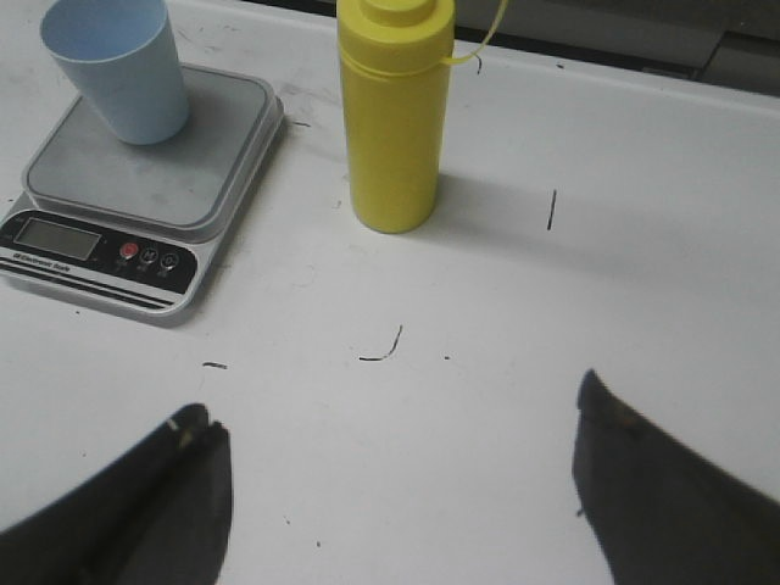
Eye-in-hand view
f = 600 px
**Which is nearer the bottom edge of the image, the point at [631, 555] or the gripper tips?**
The point at [631, 555]

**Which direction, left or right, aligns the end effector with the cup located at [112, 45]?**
Left

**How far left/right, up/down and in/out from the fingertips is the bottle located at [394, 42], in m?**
Left by 0.001 meters / up by 0.076 meters / forward by 0.216 meters

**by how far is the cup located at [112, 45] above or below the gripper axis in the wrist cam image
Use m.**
Up by 0.074 meters

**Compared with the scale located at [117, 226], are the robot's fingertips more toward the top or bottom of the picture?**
Bottom

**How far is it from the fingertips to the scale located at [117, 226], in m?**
0.354 meters

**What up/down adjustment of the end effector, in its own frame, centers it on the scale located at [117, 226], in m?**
Down by 0.040 meters

